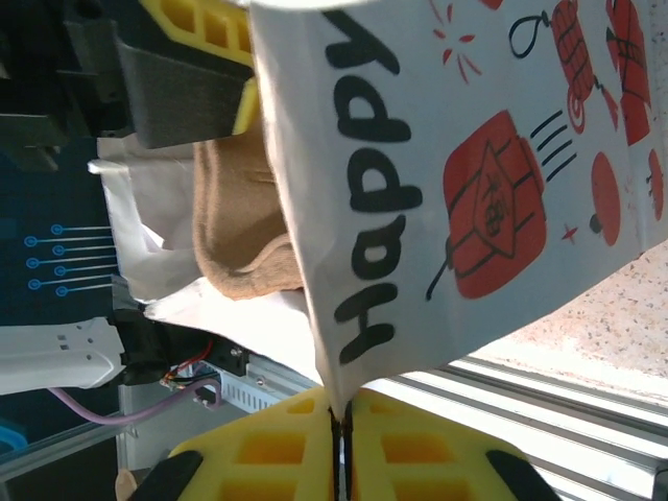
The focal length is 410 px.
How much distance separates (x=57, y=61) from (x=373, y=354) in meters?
0.12

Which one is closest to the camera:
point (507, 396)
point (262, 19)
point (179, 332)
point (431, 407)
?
point (262, 19)

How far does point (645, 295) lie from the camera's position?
0.25m

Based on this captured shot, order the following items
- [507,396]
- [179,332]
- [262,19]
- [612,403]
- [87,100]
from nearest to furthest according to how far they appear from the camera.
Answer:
1. [262,19]
2. [87,100]
3. [612,403]
4. [507,396]
5. [179,332]

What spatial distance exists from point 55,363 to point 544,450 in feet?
1.44

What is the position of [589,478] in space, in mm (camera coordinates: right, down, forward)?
(178, 157, 283)

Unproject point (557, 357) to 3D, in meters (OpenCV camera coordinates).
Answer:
(0.159, 0.073, 0.289)

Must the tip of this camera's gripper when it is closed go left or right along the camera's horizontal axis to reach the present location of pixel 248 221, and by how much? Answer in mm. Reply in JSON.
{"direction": "left", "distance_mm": 34}

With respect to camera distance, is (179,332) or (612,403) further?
(179,332)

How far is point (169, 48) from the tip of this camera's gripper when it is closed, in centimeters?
10.2

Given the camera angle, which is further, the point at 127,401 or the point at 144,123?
the point at 127,401

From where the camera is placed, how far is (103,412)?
789 mm

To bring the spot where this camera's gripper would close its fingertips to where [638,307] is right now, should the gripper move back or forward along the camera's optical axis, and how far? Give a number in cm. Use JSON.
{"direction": "forward", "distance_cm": 16.4}

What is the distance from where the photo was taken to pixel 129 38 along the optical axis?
0.10 m

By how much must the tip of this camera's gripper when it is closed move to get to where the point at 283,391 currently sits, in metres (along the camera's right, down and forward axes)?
(-0.063, 0.129, 0.392)

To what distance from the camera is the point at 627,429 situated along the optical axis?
26.6 cm

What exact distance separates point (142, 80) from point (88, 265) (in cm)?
75.6

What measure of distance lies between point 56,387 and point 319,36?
0.53 meters

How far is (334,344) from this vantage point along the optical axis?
7.0cm

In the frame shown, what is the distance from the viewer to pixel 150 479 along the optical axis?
5.6 cm

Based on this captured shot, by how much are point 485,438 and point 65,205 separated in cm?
82.7

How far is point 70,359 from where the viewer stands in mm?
407

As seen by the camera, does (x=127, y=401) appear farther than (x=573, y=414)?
Yes

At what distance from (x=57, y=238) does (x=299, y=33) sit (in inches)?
31.81

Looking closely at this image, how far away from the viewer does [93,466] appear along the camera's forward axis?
781 mm

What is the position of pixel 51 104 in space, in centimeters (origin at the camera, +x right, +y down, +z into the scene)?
(-7.9, -4.2, 11.2)

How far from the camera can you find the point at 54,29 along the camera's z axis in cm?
10.4
